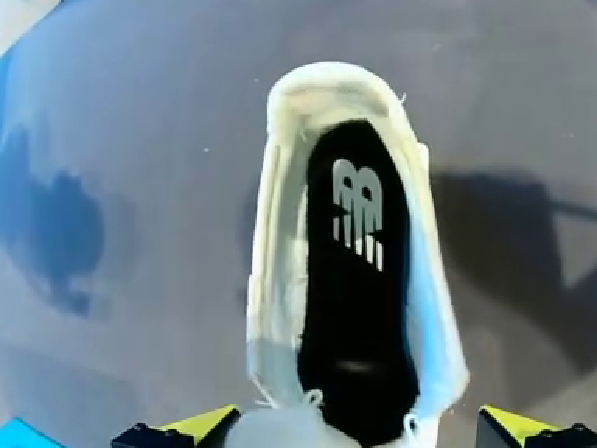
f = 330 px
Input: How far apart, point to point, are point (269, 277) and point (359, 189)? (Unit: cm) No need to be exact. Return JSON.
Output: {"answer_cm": 7}
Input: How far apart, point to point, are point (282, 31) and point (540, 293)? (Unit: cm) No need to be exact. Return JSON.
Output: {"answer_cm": 28}
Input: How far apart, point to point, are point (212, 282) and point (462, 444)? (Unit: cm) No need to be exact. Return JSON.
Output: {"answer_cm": 23}
